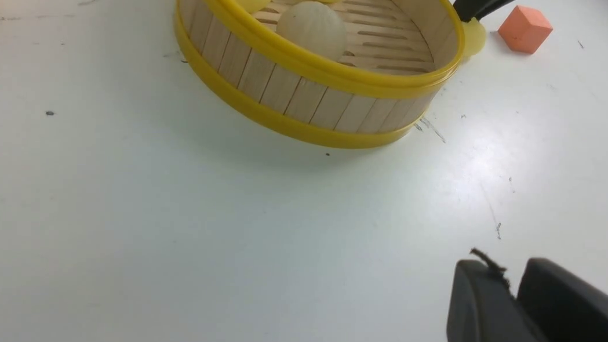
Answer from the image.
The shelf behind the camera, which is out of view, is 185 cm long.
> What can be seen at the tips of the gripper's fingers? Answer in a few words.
A thin, dark, curved piece
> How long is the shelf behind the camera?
The shelf behind the camera is 185 cm long.
> What distance separates the basket at column 300, row 91 from the camera? A rough figure will do.
Approximately 344 millimetres.
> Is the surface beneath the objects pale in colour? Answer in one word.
Yes
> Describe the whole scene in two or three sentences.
A round basket with yellow rims and pale slatted sides sits on a pale, marked surface, with a whitish rounded object and some yellow items inside it. An orange block lies near the top right corner. Dark gripper fingers reach in from the bottom right.
